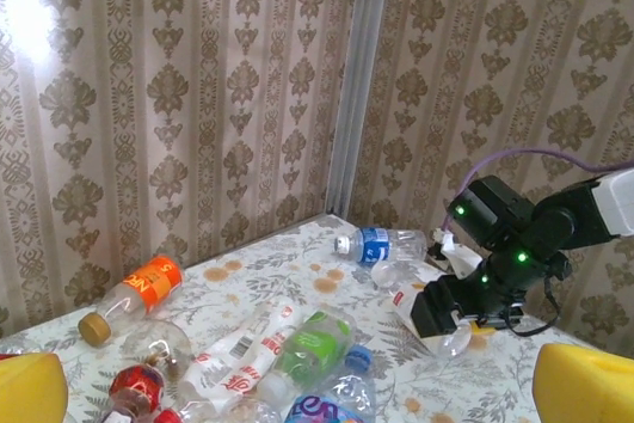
Q1. If you cut the photo vertically between the white cap located at column 343, row 241 and the orange-labelled bottle located at column 152, row 283, would the orange-labelled bottle located at column 152, row 283 be on the left-hand piece?
A. yes
B. no
A1. A. yes

Q2. To have a horizontal scan of the image reach the white cap located at column 343, row 241 before the orange-labelled bottle located at column 152, row 283, should it begin at the right or left edge?
A. right
B. left
A2. A. right

